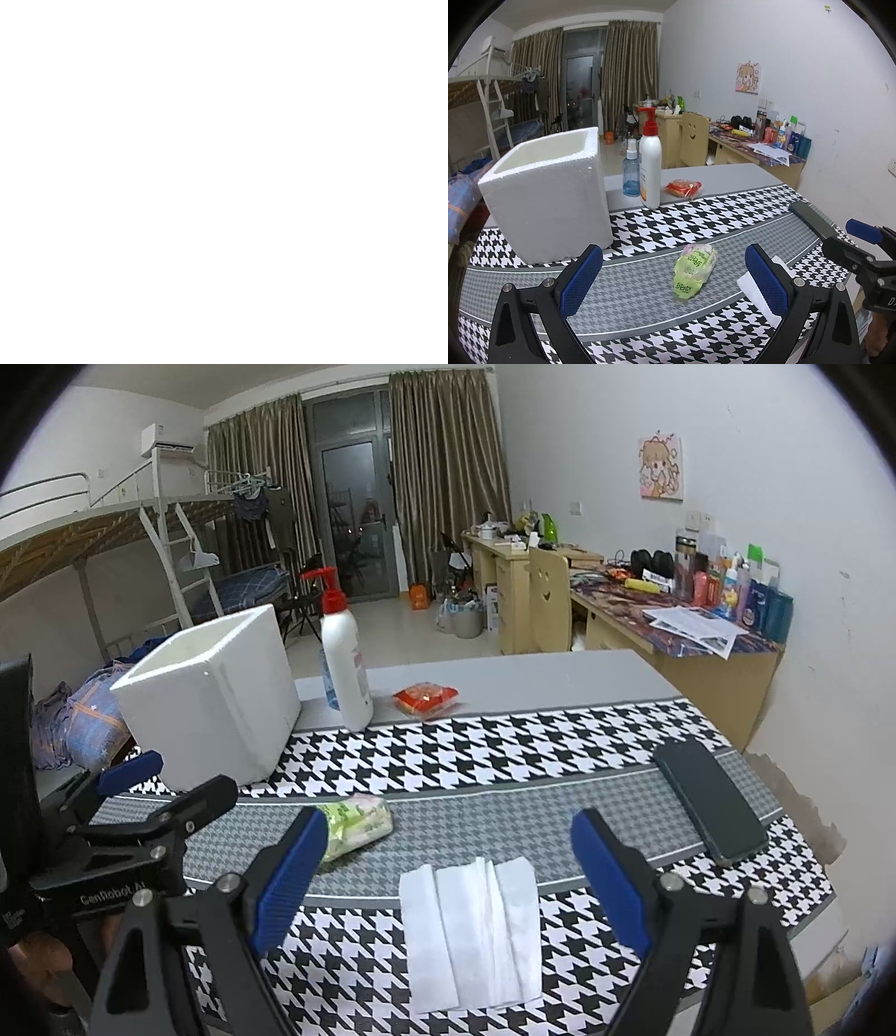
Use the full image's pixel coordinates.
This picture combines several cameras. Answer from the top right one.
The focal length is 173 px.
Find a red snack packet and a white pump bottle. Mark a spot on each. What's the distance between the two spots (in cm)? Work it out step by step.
Red snack packet: pixel (683, 188), depth ≈ 39.3 cm
White pump bottle: pixel (650, 171), depth ≈ 30.9 cm
Difference in the image plane ≈ 7.0 cm
Depth difference = 39.3 − 30.9 = 8.4 cm
Distance = √(difference in the image plane² + depth difference²) = √(7.0² + 8.4²) = 10.9 cm
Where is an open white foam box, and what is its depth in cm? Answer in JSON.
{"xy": [546, 193], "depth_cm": 15.8}
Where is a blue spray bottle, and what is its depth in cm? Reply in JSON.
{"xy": [631, 174], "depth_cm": 36.4}
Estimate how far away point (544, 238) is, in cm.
18.5
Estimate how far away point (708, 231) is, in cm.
31.1
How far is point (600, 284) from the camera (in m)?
0.20
